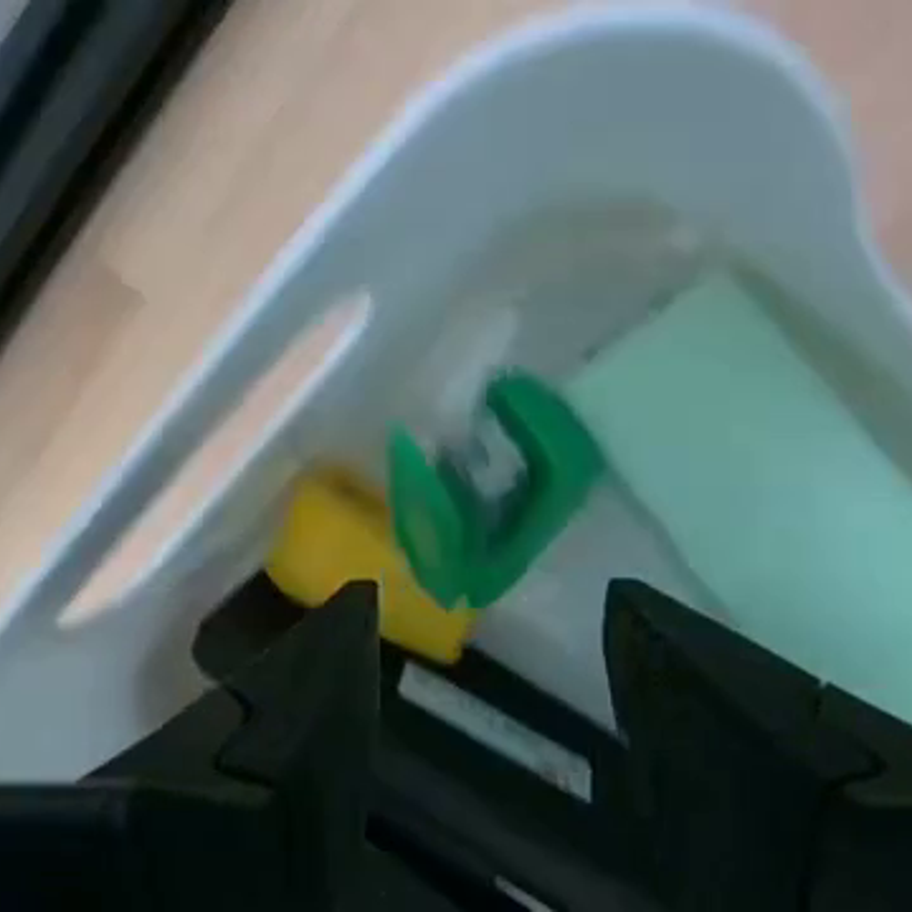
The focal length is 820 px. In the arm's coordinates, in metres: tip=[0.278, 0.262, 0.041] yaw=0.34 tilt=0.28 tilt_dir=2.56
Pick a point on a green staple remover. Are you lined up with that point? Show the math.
Green staple remover: at (480, 482)
Going straight down, the gripper lands at: (494, 583)
Offset right in the image ≈ -0.003 m
Offset up in the image ≈ 0.014 m
Image right, in the arm's axes = (cos(yaw), sin(yaw)) = (cos(0.34), sin(0.34)) = (0.943, 0.333)
Image up, in the arm's axes = (-sin(yaw), cos(yaw)) = (-0.333, 0.943)
Move = offset right × image right + offset up × image up = -0.003 × (0.943, 0.333) + 0.014 × (-0.333, 0.943) = (-0.007, 0.012) m
New position = tip + move = (0.278, 0.262) + (-0.007, 0.012) = (0.271, 0.274) m
Length of the move = √((-0.007)² + 0.012²) = 0.014 m
Lined up (within 0.02 m)? 0.014 < 0.02, so yes
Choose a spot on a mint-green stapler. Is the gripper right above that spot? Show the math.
Mint-green stapler: at (811, 530)
Going straight down, the gripper lands at: (494, 583)
Offset right in the image ≈ 0.039 m
Offset up in the image ≈ 0.013 m
Image right, in the arm's axes = (cos(yaw), sin(yaw)) = (cos(0.34), sin(0.34)) = (0.943, 0.333)
Image up, in the arm's axes = (-sin(yaw), cos(yaw)) = (-0.333, 0.943)
Move = offset right × image right + offset up × image up = 0.039 × (0.943, 0.333) + 0.013 × (-0.333, 0.943) = (0.032, 0.025) m
New position = tip + move = (0.278, 0.262) + (0.032, 0.025) = (0.310, 0.287) m
Length of the move = √(0.032² + 0.025²) = 0.041 m
Lined up (within 0.02 m)? 0.041 ≥ 0.02, so no
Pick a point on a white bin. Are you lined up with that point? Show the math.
White bin: at (659, 102)
Going straight down, the gripper lands at: (494, 583)
Offset right in the image ≈ 0.019 m
Offset up in the image ≈ 0.057 m
Image right, in the arm's axes = (cos(yaw), sin(yaw)) = (cos(0.34), sin(0.34)) = (0.943, 0.333)
Image up, in the arm's axes = (-sin(yaw), cos(yaw)) = (-0.333, 0.943)
Move = offset right × image right + offset up × image up = 0.019 × (0.943, 0.333) + 0.057 × (-0.333, 0.943) = (-0.001, 0.060) m
New position = tip + move = (0.278, 0.262) + (-0.001, 0.060) = (0.277, 0.322) m
Length of the move = √((-0.001)² + 0.060²) = 0.060 m
Lined up (within 0.02 m)? 0.060 ≥ 0.02, so no
